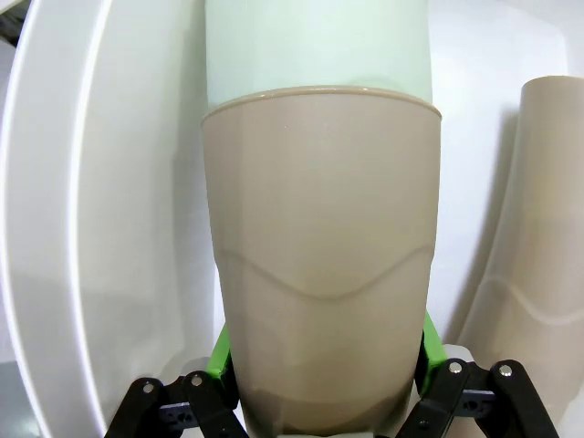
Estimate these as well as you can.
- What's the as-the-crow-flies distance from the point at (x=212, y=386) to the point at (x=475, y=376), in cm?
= 8.4
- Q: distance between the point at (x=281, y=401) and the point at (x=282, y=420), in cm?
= 1.0
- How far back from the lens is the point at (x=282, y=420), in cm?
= 9.4
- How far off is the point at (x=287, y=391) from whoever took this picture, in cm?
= 8.9
